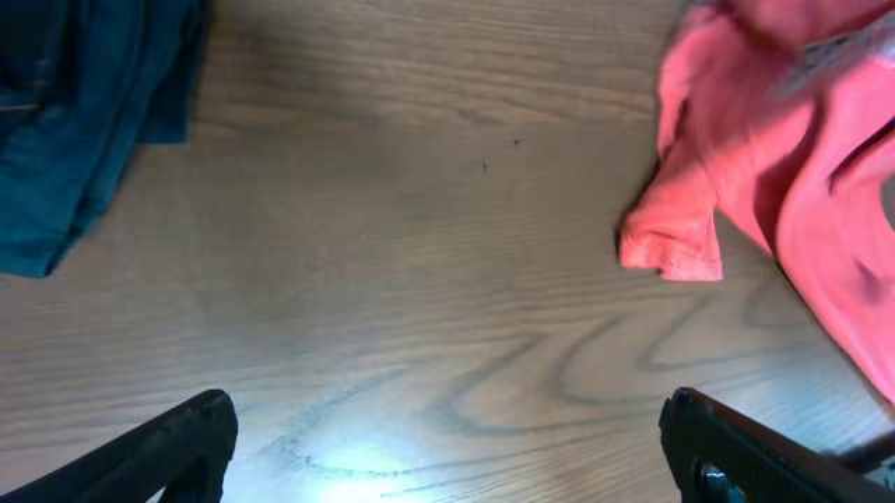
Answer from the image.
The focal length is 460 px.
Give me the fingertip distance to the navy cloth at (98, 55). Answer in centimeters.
Around 26.8 cm, I'd say.
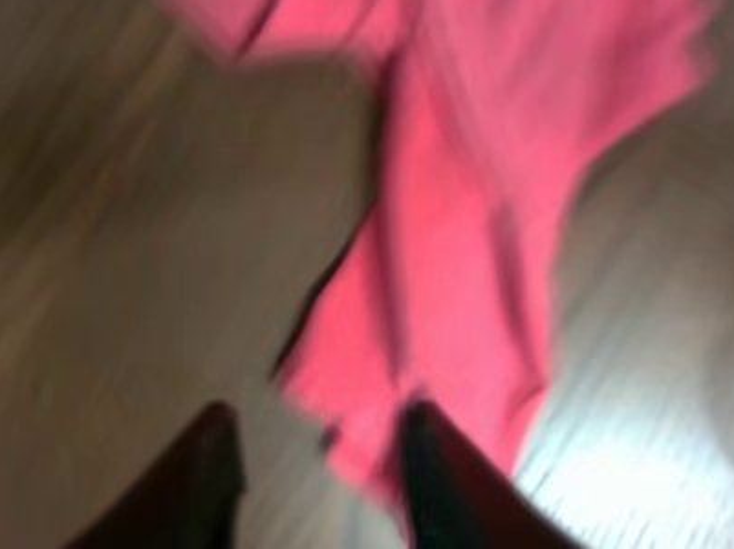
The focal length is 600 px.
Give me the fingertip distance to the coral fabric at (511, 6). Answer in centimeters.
Around 30.0 cm, I'd say.
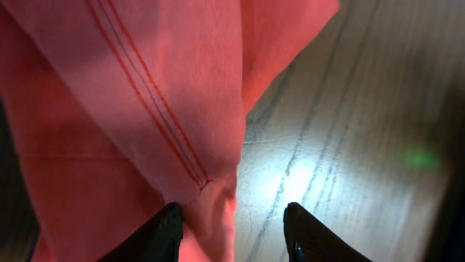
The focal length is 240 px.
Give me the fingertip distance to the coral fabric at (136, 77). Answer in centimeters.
Around 6.5 cm, I'd say.
